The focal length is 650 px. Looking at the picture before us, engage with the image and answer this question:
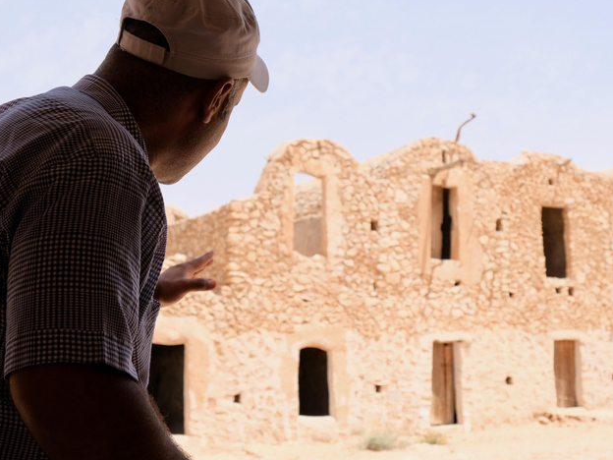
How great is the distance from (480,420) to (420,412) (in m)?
1.43

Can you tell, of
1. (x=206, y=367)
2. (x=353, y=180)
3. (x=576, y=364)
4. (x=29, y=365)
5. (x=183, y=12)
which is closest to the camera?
(x=29, y=365)

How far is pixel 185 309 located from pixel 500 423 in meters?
6.30

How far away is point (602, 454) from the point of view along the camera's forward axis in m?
9.39

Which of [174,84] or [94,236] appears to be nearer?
[94,236]

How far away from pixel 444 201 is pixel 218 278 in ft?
17.7

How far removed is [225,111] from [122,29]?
9.3 inches

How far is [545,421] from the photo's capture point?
40.2ft

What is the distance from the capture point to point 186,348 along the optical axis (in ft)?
31.0

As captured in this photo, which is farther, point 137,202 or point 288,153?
point 288,153

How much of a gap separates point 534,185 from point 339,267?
16.4 ft

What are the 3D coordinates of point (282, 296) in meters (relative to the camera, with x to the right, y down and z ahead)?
(-0.38, 1.04, 10.21)

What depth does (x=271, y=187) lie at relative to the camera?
33.8ft

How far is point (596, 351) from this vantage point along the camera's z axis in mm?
13490

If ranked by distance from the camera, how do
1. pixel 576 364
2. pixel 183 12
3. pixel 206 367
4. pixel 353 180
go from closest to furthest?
pixel 183 12 < pixel 206 367 < pixel 353 180 < pixel 576 364

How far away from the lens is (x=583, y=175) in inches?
547

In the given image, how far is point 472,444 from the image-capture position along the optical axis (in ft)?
34.9

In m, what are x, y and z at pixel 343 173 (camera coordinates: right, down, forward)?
(0.62, -0.95, 10.99)

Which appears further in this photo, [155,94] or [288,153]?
[288,153]

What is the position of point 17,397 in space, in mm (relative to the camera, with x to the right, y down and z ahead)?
(-336, 194, 750)

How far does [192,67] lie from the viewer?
1.06 m

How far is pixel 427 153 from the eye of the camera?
1204 centimetres

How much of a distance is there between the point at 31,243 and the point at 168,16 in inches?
19.1
